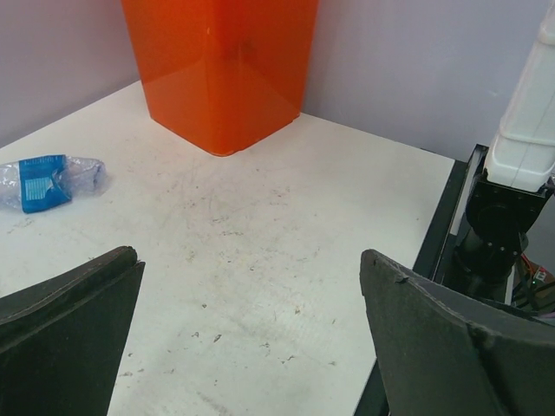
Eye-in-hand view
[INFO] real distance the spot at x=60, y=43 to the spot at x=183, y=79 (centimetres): 29.1
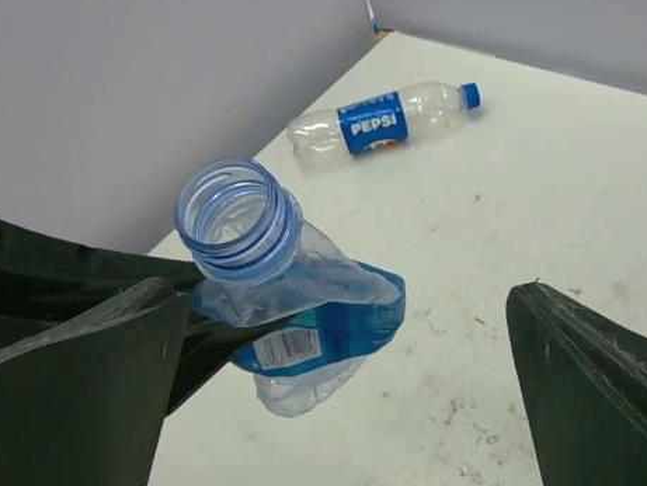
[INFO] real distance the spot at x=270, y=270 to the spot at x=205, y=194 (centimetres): 2.7
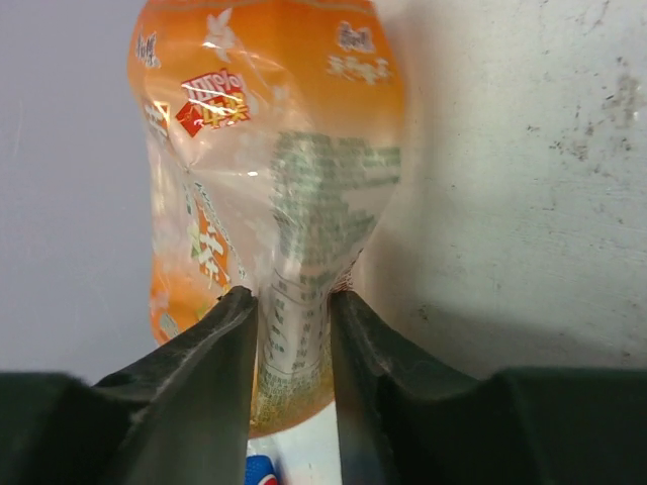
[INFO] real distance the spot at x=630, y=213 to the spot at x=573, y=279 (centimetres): 1.6
